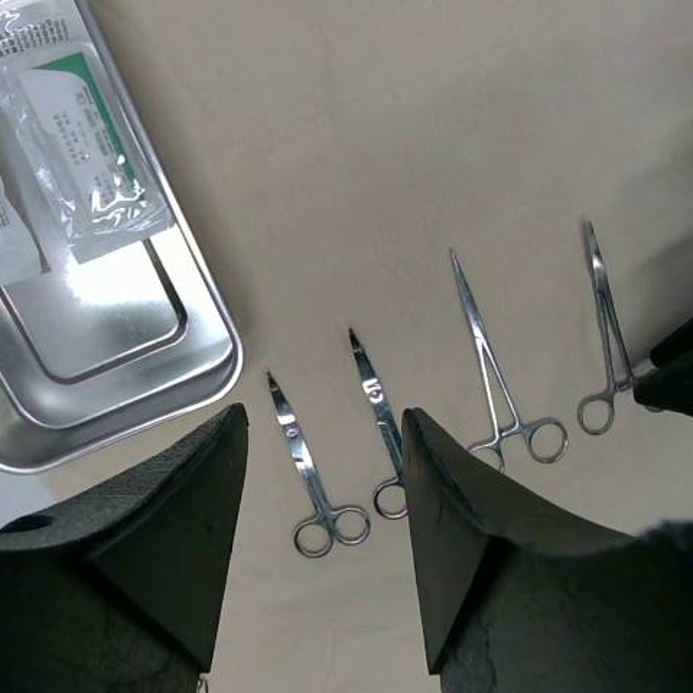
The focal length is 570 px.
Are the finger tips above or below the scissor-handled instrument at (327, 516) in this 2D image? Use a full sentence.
The finger tips appear above the scissor-handled instrument at (327, 516) in the 2D image.
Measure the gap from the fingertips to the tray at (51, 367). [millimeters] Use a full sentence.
Distance from the claw tips to the tray is estimated at 253mm.
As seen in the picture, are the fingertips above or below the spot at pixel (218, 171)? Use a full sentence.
In the picture, the fingertips are below the spot at pixel (218, 171).
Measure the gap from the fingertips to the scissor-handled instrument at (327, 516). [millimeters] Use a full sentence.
Distance from the claw tips to the scissor-handled instrument at (327, 516) is estimated at 241mm.
